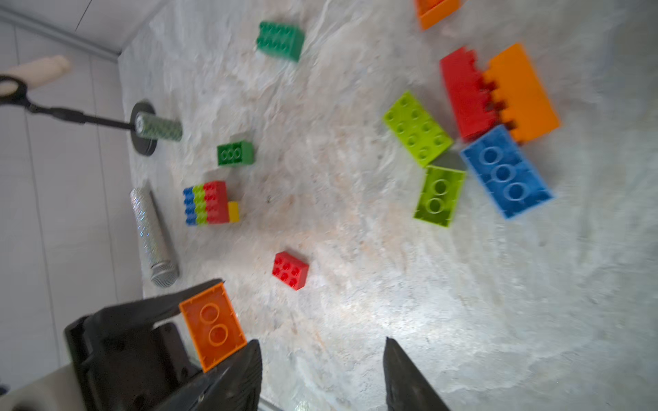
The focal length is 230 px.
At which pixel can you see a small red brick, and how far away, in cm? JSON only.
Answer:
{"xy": [290, 270], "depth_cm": 32.3}

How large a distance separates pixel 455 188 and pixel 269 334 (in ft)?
1.106

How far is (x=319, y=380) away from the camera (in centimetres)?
33.1

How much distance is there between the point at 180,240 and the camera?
0.525 meters

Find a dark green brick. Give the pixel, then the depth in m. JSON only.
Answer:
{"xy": [280, 40], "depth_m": 0.298}

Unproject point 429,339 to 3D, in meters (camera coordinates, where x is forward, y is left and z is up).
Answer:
(0.244, -0.117, -0.121)

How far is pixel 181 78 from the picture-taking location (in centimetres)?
47.3

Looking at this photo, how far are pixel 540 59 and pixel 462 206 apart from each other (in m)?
0.120

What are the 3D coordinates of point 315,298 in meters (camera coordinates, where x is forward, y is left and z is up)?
(0.324, 0.006, -0.106)

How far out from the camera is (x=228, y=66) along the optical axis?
0.390 meters

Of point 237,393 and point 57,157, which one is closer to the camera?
point 237,393

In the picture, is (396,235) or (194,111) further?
(194,111)

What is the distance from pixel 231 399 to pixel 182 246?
0.534 m

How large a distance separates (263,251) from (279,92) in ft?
0.747

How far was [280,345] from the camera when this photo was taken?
0.370 m

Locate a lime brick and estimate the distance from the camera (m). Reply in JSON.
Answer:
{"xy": [416, 128], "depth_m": 0.215}

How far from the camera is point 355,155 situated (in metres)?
0.275

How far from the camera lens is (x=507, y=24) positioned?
19.2 centimetres

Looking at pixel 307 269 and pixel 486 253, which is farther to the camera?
pixel 307 269

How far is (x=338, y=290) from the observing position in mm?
302

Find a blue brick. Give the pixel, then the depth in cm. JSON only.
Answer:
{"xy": [505, 170], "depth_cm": 18.4}
